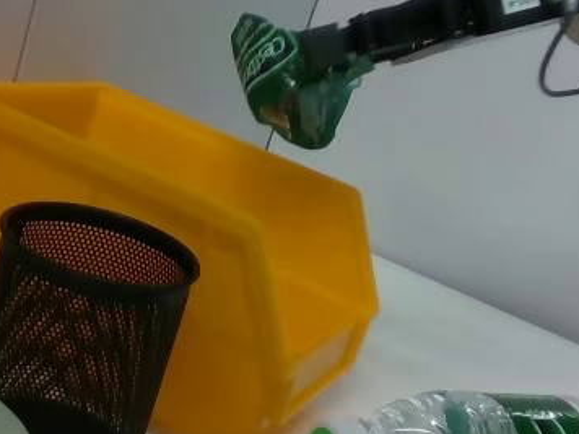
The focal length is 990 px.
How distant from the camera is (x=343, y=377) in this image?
0.624 metres

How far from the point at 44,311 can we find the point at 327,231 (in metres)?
0.228

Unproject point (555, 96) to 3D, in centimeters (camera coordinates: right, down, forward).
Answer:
(22.0, -10.0, 83.5)

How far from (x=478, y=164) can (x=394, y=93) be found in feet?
0.320

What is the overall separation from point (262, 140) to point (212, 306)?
1.536 feet

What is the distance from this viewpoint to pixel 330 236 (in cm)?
56.6

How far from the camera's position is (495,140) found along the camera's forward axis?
2.846ft

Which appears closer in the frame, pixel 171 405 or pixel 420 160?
pixel 171 405

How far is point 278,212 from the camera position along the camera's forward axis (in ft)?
1.887

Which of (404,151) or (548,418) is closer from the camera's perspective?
(548,418)

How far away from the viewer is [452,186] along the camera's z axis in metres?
0.885

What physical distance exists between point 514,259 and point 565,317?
0.212 ft

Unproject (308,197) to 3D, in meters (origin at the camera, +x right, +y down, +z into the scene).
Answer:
(0.011, -0.011, 0.568)

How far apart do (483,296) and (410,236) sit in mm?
83

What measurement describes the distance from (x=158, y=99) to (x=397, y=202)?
286 millimetres

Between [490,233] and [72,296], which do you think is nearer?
[72,296]

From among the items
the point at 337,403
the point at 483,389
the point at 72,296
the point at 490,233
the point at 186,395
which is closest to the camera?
the point at 72,296

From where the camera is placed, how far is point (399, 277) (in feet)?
2.872

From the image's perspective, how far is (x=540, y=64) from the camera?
84.4cm

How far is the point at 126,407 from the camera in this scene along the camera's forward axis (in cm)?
39.8

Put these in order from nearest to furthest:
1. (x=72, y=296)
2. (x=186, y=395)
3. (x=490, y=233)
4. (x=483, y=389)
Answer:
(x=72, y=296) → (x=186, y=395) → (x=483, y=389) → (x=490, y=233)

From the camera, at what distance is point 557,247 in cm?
86.5

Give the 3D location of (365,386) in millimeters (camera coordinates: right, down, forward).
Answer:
(47, 105, 621)
